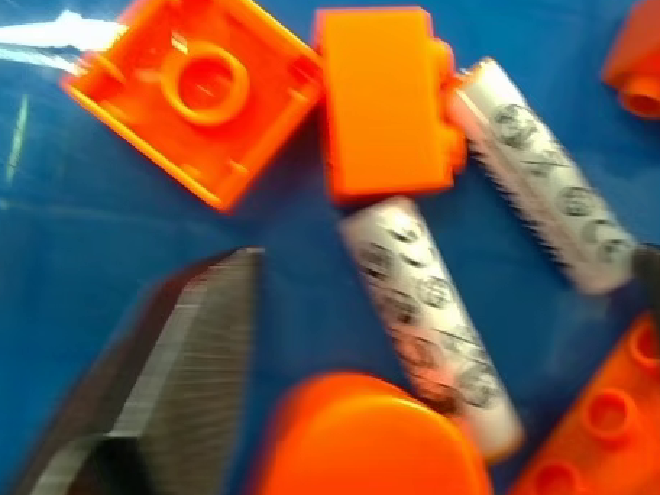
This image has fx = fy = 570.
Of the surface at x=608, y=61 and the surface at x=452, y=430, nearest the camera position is the surface at x=452, y=430.
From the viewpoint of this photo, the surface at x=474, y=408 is 0.098 m away.
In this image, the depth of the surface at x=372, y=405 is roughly 0.081 m.
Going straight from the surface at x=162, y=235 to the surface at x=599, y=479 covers 0.091 m.
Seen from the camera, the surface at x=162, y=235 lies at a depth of 0.108 m.
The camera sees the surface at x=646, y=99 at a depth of 0.115 m.
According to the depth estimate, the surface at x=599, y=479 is 0.100 m from the camera.
